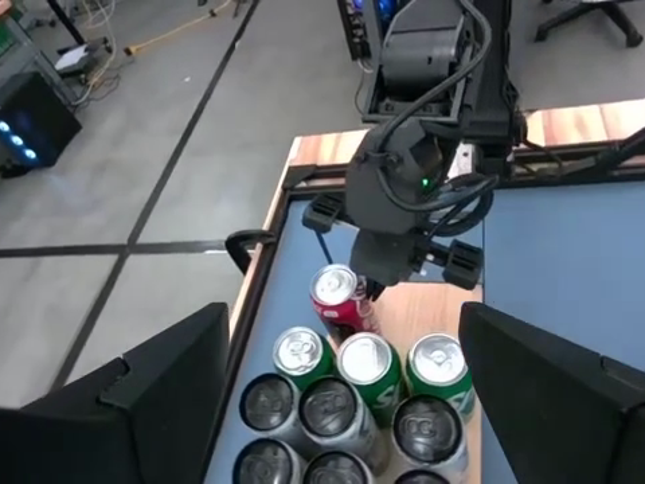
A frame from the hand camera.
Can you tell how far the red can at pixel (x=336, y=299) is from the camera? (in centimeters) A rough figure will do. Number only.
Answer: 49
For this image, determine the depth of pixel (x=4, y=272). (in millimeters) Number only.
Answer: 2150
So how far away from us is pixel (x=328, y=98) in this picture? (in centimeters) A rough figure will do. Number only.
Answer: 231
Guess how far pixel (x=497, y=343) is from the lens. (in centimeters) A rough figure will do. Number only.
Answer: 9
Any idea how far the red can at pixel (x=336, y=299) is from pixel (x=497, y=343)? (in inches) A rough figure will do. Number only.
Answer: 16
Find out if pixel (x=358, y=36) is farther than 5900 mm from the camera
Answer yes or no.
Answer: No
